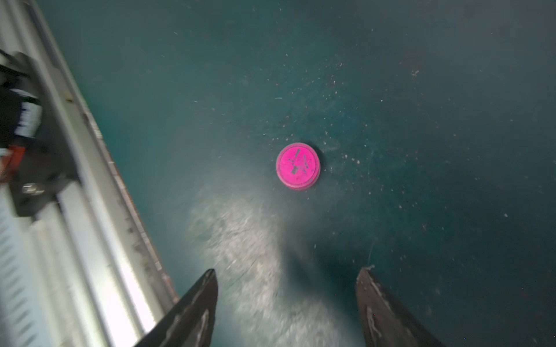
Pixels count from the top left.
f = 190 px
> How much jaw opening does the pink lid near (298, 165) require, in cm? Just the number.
3.3
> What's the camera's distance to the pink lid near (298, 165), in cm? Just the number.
14.9
